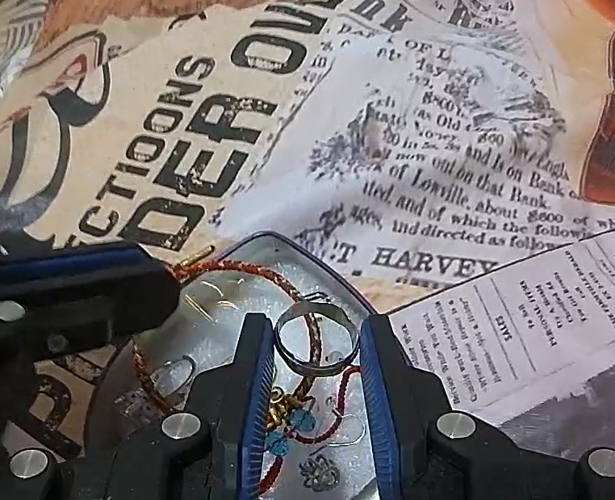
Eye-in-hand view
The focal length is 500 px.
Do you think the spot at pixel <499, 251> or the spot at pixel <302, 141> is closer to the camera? the spot at pixel <499, 251>
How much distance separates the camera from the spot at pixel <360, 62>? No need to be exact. 24 centimetres
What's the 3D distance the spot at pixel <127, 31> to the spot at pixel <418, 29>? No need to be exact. 26 centimetres
